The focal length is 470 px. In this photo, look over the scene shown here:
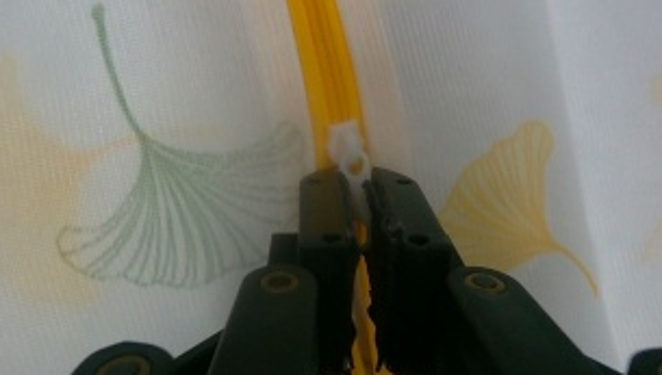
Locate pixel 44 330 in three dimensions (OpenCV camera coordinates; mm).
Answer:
(-59, 30, 94)

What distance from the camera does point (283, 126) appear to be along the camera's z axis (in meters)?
0.104

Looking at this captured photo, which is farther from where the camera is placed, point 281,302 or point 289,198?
point 289,198

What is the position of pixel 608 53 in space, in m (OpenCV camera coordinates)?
(0.080, -0.039, 0.140)

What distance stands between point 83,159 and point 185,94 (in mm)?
29

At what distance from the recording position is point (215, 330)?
101 millimetres

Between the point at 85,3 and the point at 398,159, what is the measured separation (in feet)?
0.274

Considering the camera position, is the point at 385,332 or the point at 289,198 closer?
the point at 385,332

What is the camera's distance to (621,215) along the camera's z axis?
0.144 m

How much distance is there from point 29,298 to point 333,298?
0.211ft

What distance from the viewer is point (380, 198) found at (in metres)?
0.091

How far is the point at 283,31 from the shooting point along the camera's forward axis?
101 mm

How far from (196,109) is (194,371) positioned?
0.055 metres

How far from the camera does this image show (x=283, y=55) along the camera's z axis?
0.102 m

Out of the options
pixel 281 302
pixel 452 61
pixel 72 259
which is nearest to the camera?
pixel 281 302

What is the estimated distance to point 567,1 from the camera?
0.447 feet

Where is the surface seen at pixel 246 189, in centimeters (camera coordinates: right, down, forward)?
(-1.8, 0.0, 10.2)

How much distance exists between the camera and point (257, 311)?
65 millimetres

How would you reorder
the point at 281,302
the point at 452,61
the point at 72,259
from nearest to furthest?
1. the point at 281,302
2. the point at 72,259
3. the point at 452,61

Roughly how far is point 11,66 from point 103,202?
0.148 feet

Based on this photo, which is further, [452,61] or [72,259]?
[452,61]

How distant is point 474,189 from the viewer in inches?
4.40

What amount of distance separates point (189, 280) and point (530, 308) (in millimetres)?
66
